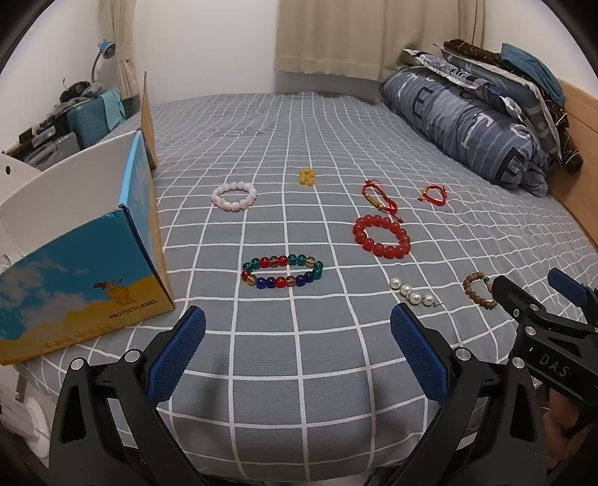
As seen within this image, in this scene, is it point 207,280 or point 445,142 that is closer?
point 207,280

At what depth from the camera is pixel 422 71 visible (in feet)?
2.408

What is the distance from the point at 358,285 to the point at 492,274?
208 millimetres

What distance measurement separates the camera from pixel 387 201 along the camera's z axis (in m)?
0.338

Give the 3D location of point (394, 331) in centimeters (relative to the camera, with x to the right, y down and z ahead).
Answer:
(5.0, 4.4, 10.5)

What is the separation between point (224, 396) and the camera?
5.15 inches

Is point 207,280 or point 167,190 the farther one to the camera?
point 167,190

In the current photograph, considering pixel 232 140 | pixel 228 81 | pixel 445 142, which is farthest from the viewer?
pixel 228 81

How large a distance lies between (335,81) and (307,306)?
1251mm

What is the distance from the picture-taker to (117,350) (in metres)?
0.142

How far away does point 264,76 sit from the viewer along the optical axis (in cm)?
96.6

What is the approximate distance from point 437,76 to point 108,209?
122.8cm

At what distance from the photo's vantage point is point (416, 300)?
0.193m

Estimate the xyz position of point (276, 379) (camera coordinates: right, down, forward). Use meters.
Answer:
(-0.015, 0.094, 0.142)

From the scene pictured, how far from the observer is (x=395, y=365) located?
148 millimetres

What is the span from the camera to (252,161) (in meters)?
0.444

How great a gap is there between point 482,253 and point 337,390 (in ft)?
0.954

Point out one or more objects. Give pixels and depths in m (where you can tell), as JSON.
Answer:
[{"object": "red bead bracelet", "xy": [381, 236]}, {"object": "multicoloured bead bracelet", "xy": [282, 272]}, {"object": "grey checked bedsheet", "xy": [299, 374], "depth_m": 0.145}]
